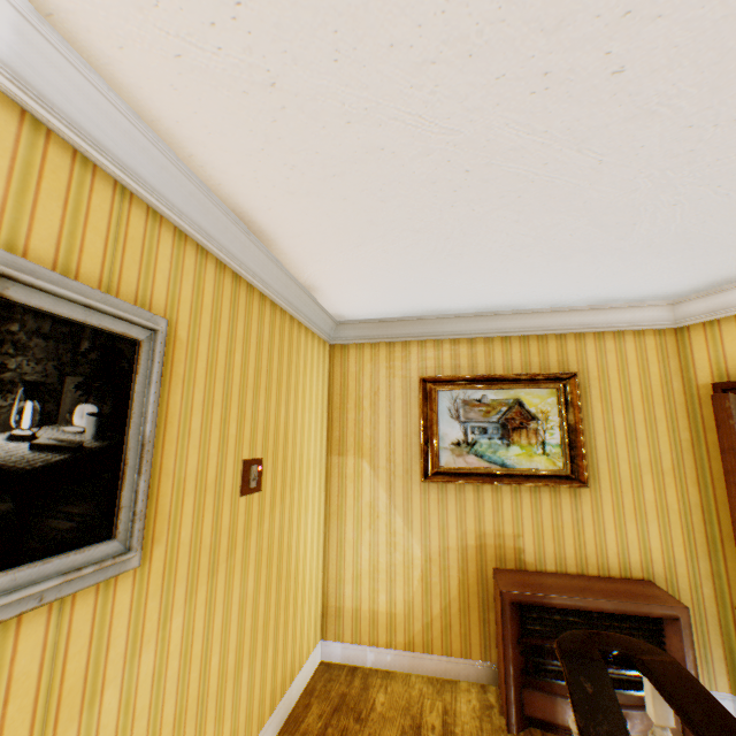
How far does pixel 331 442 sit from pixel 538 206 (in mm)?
2705

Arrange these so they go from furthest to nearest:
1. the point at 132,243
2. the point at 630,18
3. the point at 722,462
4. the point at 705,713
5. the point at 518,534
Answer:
the point at 518,534 > the point at 722,462 > the point at 132,243 > the point at 630,18 > the point at 705,713

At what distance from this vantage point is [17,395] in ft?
3.49

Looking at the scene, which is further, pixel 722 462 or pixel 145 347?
pixel 722 462

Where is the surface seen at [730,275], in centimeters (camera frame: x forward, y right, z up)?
(274, 270, 69)

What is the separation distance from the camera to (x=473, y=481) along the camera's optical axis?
3.30 metres

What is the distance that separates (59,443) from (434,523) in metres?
2.96

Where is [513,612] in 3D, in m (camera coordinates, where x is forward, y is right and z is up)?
(2.70, 1.07, -1.79)

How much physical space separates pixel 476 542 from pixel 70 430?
3131 mm

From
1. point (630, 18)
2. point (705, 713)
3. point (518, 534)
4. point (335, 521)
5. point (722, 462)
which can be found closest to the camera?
point (705, 713)

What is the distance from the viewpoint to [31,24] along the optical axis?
1.05 metres

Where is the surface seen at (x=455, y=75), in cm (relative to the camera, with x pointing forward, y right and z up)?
(125, 30, 99)

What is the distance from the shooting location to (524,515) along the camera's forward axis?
322cm

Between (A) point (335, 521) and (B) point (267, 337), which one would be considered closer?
(B) point (267, 337)

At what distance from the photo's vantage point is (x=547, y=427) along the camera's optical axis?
330 centimetres

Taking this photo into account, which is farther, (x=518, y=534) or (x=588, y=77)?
(x=518, y=534)

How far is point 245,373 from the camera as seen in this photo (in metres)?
2.29

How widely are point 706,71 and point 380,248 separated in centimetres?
159

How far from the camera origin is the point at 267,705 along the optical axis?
2.42 metres

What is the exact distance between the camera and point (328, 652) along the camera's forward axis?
132 inches

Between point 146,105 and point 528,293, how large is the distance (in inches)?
111

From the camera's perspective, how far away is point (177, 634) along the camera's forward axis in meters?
1.67

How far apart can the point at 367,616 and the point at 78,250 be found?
352 centimetres
